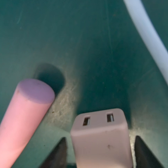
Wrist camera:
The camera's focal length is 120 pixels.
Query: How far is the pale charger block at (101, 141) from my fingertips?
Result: 0.7 in
